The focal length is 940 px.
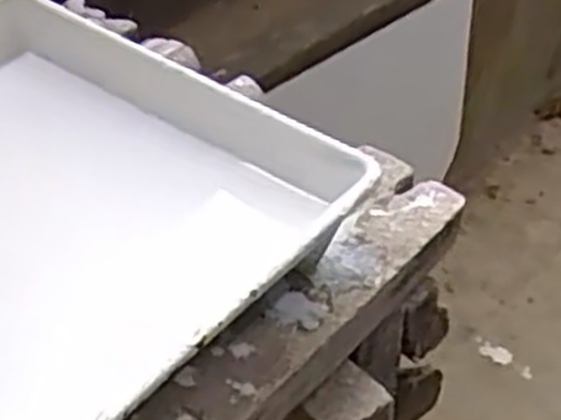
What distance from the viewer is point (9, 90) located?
605mm

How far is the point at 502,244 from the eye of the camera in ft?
7.058

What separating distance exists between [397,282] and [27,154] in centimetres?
23.8

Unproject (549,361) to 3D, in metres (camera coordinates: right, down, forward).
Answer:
(0.521, 0.302, 1.945)

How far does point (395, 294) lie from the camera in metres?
0.566

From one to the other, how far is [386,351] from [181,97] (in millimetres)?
200

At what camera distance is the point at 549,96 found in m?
2.592

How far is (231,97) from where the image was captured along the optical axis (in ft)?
1.774

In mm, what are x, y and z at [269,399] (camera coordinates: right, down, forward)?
(-6, 96, 478)

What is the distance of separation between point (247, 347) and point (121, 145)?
16.3cm

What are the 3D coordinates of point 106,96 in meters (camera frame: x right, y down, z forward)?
(-0.111, -0.073, 0.599)

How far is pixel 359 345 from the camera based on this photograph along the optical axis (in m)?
0.556

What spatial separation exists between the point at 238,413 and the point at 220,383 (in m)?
0.023

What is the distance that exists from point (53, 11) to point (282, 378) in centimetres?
28.4

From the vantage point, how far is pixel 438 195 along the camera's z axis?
59.8 cm

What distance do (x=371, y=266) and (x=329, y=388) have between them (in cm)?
7.3

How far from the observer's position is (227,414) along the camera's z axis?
0.461m

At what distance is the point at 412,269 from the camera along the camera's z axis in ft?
1.850
